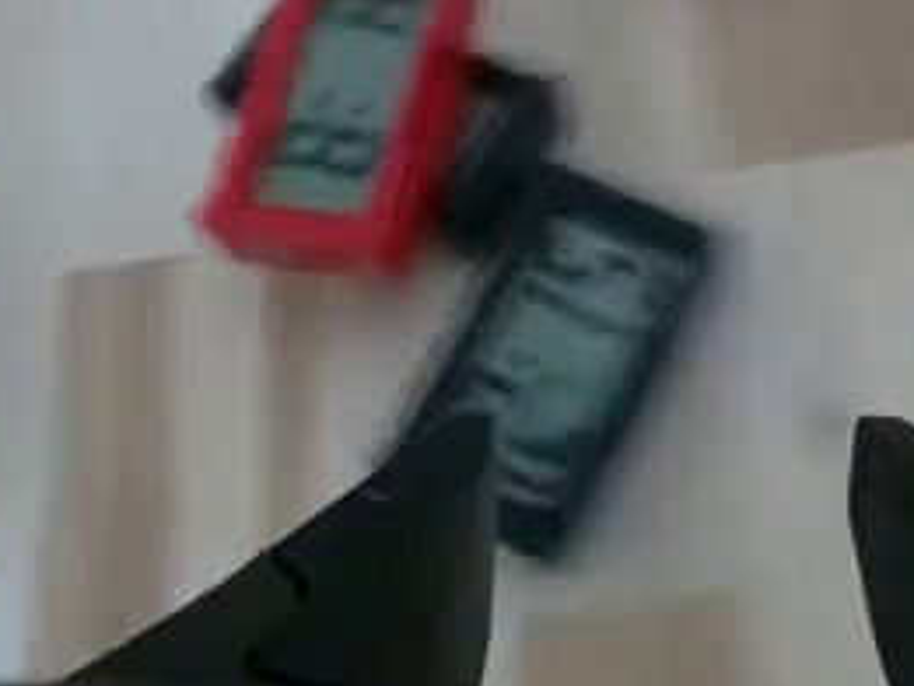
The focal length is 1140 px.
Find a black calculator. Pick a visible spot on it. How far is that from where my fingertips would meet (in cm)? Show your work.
Where the fingertips would meet: pixel (675, 459), depth ≈ 10.9 cm
Black calculator: pixel (565, 348), depth ≈ 18.5 cm
Ahead = object depth − fingertip depth = 18.5 − 10.9 = 7.6 cm
Right of the fingertips ≈ -1.1 cm
Down from the fingertips ≈ -0.5 cm
Total distance = √(ahead² + right² + down²) = √(7.6² + (-1.1)² + (-0.5)²) = 7.7 cm
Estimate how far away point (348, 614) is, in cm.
6.7
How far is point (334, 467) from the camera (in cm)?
19.7
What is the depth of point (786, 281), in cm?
19.4
